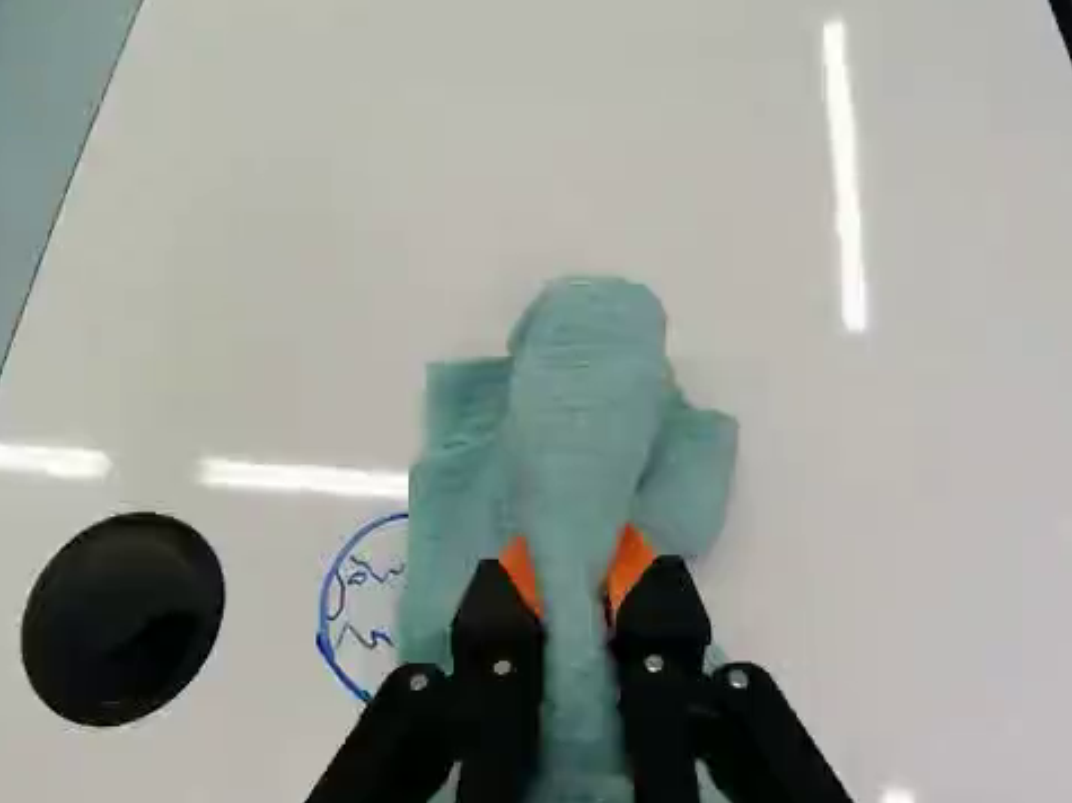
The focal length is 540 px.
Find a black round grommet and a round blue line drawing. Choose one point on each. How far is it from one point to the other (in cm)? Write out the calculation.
Black round grommet: at (125, 607), depth ≈ 23.3 cm
Round blue line drawing: at (355, 621), depth ≈ 23.5 cm
Offset in the image plane ≈ 10.2 cm
Depth offset = 23.5 - 23.3 = 0.2 cm
Straight-line distance = sqrt(offset in the image plane^2 + depth offset^2) = sqrt(10.2^2 + 0.2^2) = 10.2 cm
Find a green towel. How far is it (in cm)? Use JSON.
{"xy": [565, 438], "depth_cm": 16.0}
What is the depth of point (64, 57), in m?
1.333
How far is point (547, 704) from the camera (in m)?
0.122
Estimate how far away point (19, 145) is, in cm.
125.3
